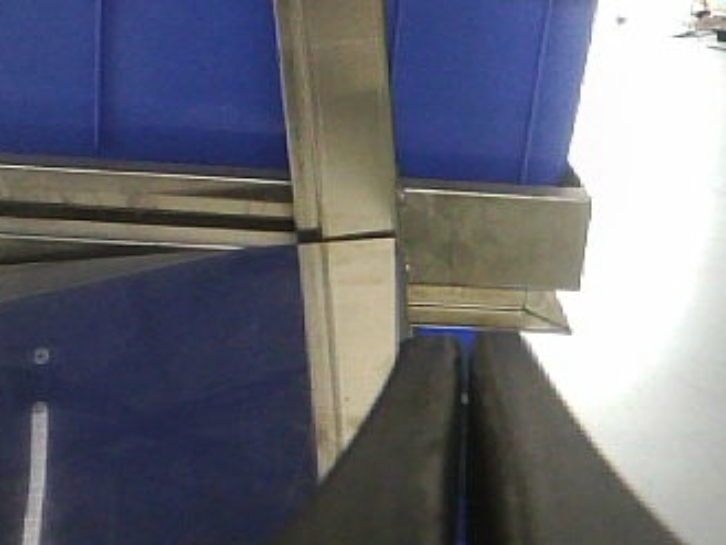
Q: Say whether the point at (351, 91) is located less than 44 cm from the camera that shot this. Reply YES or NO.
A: NO.
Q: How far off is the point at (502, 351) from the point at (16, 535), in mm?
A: My estimate is 357 mm.
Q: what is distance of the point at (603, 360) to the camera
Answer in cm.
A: Roughly 212.7 cm from the viewpoint.
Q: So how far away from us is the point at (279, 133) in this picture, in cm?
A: Depth: 74.4 cm.
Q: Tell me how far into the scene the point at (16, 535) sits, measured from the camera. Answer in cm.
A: Close to 42.9 cm.
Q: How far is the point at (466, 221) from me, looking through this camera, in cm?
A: That's 72.8 cm.
